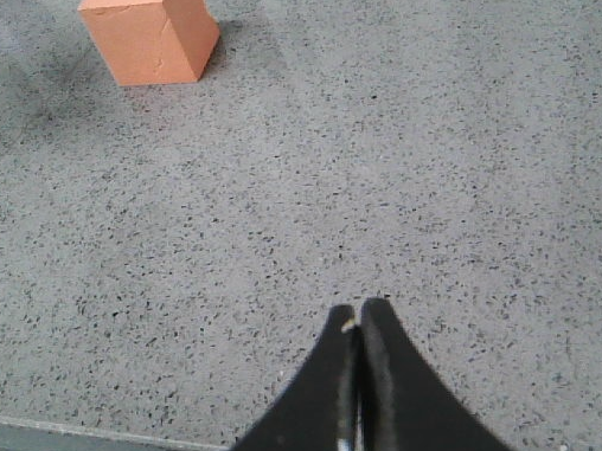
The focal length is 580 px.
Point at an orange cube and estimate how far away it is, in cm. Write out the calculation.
Position in the image: (154, 32)
Endpoints: (96, 45), (204, 3)
Apparent size = √((204 − 96)² + (45 − 3)²) = 116 px
Real size ≈ 7.8 cm
Distance = focal length × real size ÷ apparent size = 580 × 7.8 ÷ 116 = 39.0 cm
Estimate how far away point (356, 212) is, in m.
0.304
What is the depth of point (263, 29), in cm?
44.3
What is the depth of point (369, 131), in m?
0.346
